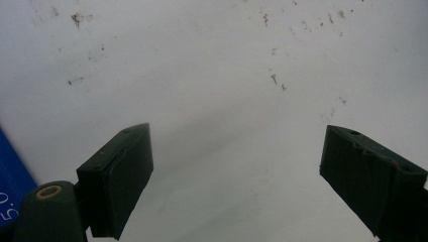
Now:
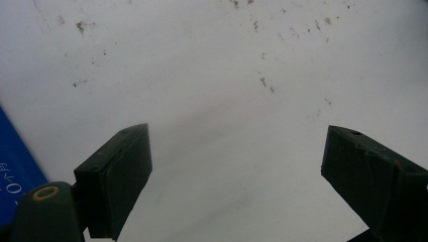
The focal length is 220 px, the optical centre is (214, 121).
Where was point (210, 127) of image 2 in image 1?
[217, 128]
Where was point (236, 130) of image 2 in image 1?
[246, 131]
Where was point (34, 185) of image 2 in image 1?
[23, 192]
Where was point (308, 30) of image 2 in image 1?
[321, 24]
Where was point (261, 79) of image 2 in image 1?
[272, 76]
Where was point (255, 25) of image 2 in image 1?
[265, 18]
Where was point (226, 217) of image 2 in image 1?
[235, 225]
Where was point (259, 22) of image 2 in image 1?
[270, 15]
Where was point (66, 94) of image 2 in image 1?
[60, 92]
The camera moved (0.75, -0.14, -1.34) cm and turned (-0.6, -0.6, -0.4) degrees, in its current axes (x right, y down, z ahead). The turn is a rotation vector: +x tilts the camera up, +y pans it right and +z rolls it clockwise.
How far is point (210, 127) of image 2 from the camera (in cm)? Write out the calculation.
Match in image 1: (217, 128)
Lens distortion: small
Corrected for the turn = (217, 128) rotated by (0.6, 0.6, 0.4) degrees = (219, 126)
Shift in x = 219 − 210 = 9 px, too small to triangulate
Depth ≈ 17.6 cm
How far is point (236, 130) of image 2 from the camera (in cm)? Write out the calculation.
Match in image 1: (246, 131)
Lens distortion: small
Corrected for the turn = (246, 131) rotated by (0.6, 0.6, 0.4) degrees = (248, 129)
Shift in x = 248 − 236 = 12 px
Pixels from centre = 248 − 214 = 34 px
Depth = (focal length × move right − pixels from centre × move ahead) / shift = (220 × 0.75 − 34 × (-1.34)) / 12 = (165 − (-45.56)) / 12 = 210.56 / 12 = 17.5 cm
